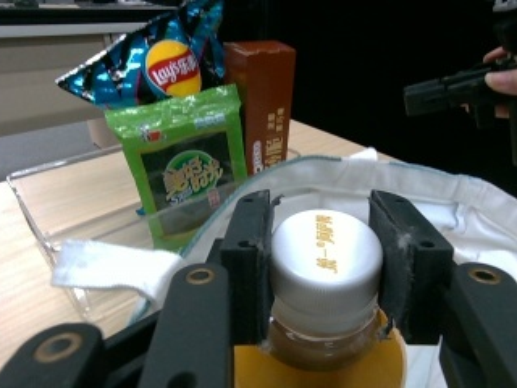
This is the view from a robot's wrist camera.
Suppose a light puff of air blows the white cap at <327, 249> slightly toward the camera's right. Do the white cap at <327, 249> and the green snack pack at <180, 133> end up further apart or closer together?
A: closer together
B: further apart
B: further apart
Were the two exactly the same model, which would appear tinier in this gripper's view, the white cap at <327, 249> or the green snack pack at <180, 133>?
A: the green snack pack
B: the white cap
A: the green snack pack
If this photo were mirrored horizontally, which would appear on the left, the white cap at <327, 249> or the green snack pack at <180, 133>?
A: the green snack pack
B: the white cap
B: the white cap
